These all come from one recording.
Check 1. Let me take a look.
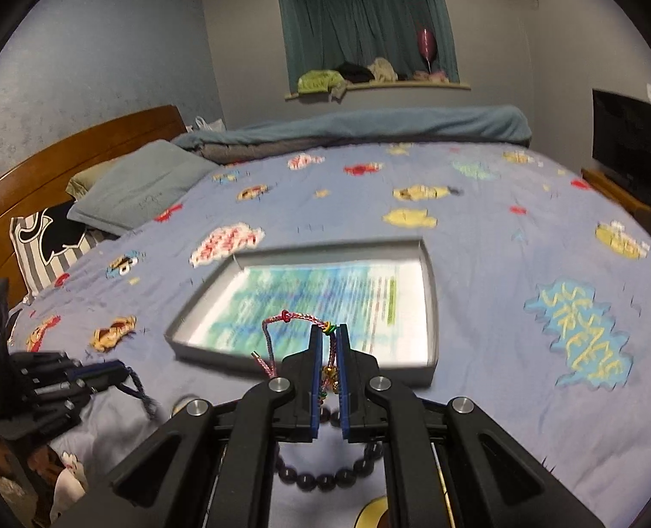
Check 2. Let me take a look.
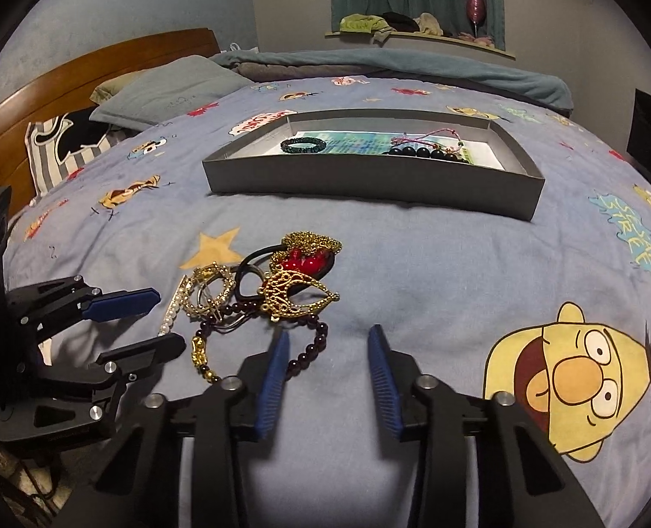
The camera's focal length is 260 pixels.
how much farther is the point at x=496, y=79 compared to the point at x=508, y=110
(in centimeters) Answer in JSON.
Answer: {"answer_cm": 22.5}
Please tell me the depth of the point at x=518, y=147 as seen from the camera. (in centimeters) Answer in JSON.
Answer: {"answer_cm": 17.9}
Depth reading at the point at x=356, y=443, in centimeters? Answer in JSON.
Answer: {"answer_cm": 8.6}
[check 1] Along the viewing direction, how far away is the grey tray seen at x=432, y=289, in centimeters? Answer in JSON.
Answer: {"answer_cm": 24.6}
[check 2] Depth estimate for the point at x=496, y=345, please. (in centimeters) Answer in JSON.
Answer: {"answer_cm": 9.9}
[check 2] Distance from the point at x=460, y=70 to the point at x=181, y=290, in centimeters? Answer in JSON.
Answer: {"answer_cm": 125.9}
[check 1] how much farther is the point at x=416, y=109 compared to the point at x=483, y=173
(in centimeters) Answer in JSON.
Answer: {"answer_cm": 41.6}
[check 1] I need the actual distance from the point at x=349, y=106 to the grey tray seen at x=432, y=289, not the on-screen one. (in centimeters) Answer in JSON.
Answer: {"answer_cm": 222.5}
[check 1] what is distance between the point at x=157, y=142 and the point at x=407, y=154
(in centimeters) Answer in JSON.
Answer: {"answer_cm": 122.7}
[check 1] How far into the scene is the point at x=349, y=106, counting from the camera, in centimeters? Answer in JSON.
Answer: {"answer_cm": 197.7}
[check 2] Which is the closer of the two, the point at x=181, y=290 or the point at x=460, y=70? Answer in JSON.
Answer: {"answer": "point at x=181, y=290"}
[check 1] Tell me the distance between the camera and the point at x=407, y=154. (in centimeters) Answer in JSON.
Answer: {"answer_cm": 84.7}
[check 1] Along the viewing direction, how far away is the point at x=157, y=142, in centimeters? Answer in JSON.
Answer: {"answer_cm": 107.0}
